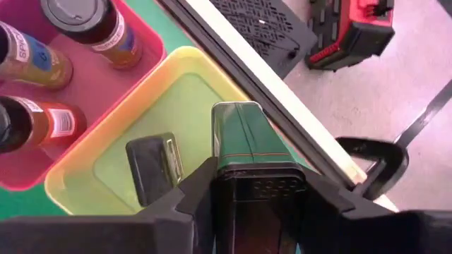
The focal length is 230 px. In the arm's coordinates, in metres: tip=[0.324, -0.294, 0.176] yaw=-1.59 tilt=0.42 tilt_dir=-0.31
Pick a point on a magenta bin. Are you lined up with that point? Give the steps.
Magenta bin: at (101, 85)
Going straight down, the gripper lands at: (251, 167)
Error right in the image ≈ -0.138 m
Error up in the image ≈ 0.074 m
Image right, in the arm's axes = (cos(yaw), sin(yaw)) = (cos(-1.59), sin(-1.59)) = (-0.019, -1.000)
Image up, in the arm's axes = (-sin(yaw), cos(yaw)) = (1.000, -0.019)
Move = error right × image right + error up × image up = -0.138 × (-0.019, -1.000) + 0.074 × (1.000, -0.019) = (0.077, 0.137) m
Goal = tip + move = (0.324, -0.294) + (0.077, 0.137) = (0.401, -0.157) m
Distance to move = √(0.077² + 0.137²) = 0.157 m
Lined up (within 0.02 m)? 0.157 ≥ 0.02, so no
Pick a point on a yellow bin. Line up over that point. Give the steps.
Yellow bin: at (88, 184)
Going straight down, the gripper lands at: (251, 167)
Error right in the image ≈ -0.146 m
Error up in the image ≈ -0.037 m
Image right, in the arm's axes = (cos(yaw), sin(yaw)) = (cos(-1.59), sin(-1.59)) = (-0.019, -1.000)
Image up, in the arm's axes = (-sin(yaw), cos(yaw)) = (1.000, -0.019)
Move = error right × image right + error up × image up = -0.146 × (-0.019, -1.000) + (-0.037) × (1.000, -0.019) = (-0.034, 0.147) m
Goal = tip + move = (0.324, -0.294) + (-0.034, 0.147) = (0.290, -0.147) m
Distance to move = √((-0.034)² + 0.147²) = 0.151 m
Lined up to begin with (within 0.02 m)? 0.151 ≥ 0.02, so no
